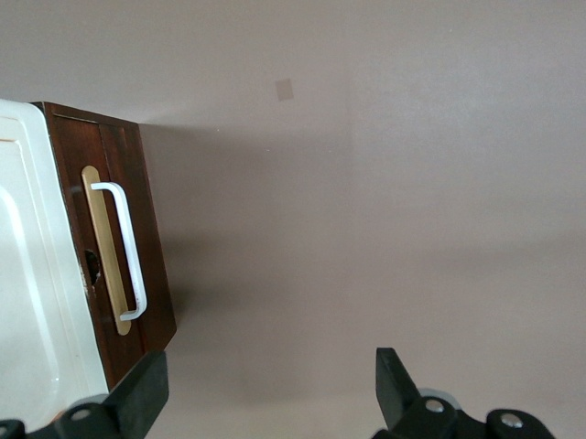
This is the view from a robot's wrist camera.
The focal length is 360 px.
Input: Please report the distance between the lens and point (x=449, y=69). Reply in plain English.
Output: I'd say 20.6 inches.
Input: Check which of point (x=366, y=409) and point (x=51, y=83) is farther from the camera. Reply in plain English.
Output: I think point (x=366, y=409).
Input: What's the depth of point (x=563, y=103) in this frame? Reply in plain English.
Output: I'd say 20.9 inches.
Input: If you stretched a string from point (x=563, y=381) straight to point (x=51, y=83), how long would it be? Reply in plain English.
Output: Close to 38.6 inches.
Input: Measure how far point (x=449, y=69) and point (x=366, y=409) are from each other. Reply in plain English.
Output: I get 23.1 inches.
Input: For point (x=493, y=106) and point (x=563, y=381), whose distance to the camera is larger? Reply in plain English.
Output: Point (x=563, y=381) is further away.
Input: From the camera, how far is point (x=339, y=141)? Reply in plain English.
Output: I'd estimate 21.5 inches.
